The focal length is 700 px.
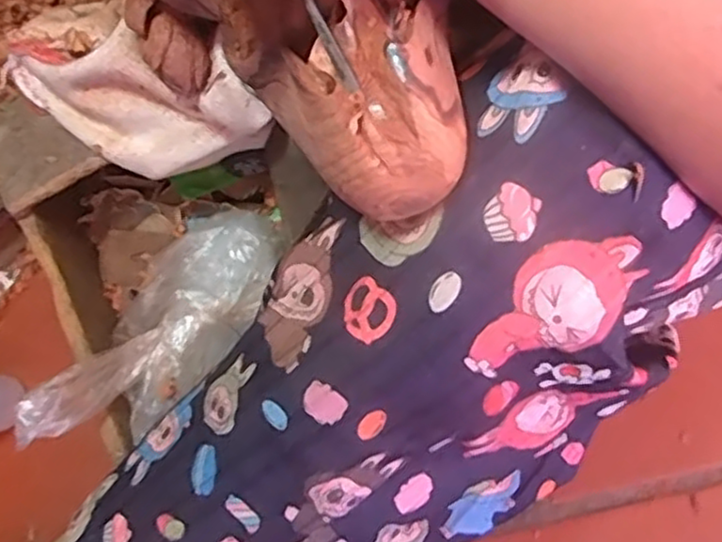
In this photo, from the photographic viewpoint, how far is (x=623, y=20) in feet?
0.568

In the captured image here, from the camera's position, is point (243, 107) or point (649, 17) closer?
point (649, 17)

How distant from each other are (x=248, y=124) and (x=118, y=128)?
0.079 meters

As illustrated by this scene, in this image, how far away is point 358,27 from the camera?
19.4cm

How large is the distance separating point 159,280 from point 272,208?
8.6 cm

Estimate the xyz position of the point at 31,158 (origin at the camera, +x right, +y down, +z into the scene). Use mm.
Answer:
(-171, -59, 373)

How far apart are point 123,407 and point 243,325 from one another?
7.1 centimetres

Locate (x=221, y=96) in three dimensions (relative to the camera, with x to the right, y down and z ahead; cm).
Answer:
(-6.4, -8.1, 32.5)

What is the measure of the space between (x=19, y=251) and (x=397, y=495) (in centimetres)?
35.3

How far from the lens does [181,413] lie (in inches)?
11.82

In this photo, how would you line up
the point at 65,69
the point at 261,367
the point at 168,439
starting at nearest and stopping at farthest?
the point at 261,367, the point at 168,439, the point at 65,69

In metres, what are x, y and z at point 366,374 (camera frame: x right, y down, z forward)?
(0.002, 0.032, 0.224)

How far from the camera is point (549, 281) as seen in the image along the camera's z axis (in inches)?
7.98

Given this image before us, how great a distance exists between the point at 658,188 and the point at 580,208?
0.106ft

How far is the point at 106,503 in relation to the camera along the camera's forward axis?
31.2cm

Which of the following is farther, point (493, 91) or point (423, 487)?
point (423, 487)

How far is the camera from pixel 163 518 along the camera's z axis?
0.286 metres

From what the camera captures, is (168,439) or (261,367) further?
(168,439)

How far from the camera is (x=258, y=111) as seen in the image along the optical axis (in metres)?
0.325

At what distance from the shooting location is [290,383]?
24.6 centimetres

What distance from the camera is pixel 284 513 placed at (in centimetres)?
25.9

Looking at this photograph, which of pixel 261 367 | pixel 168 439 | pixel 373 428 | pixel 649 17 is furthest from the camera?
pixel 168 439

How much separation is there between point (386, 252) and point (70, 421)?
0.194 m
